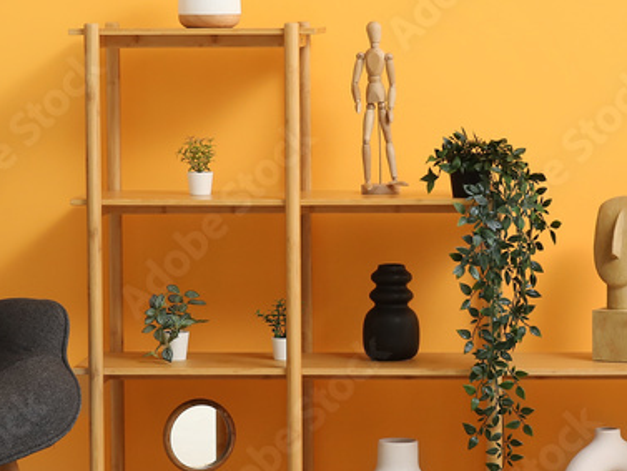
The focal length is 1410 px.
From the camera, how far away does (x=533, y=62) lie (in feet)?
10.4

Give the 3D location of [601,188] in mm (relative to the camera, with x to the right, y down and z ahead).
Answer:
(657, -106, 3185)

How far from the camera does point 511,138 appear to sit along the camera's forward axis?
126 inches

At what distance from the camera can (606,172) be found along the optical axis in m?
3.18

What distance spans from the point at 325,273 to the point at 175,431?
503 millimetres

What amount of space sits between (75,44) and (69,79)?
82mm

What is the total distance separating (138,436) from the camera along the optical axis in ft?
10.8

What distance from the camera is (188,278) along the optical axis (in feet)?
10.7

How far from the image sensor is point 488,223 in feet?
9.24

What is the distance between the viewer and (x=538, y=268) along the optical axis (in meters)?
2.86

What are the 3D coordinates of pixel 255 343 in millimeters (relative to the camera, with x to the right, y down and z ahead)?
(-133, 249, 3260)

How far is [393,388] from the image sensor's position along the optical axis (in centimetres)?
325

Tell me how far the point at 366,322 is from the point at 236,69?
680 mm

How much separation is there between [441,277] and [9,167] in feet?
3.39

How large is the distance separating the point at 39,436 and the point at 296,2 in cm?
121

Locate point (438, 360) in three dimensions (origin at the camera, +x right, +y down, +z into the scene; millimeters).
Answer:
(272, 272, 3061)

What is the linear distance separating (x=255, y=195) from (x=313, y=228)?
26cm

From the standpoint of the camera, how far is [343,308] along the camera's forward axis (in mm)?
3252
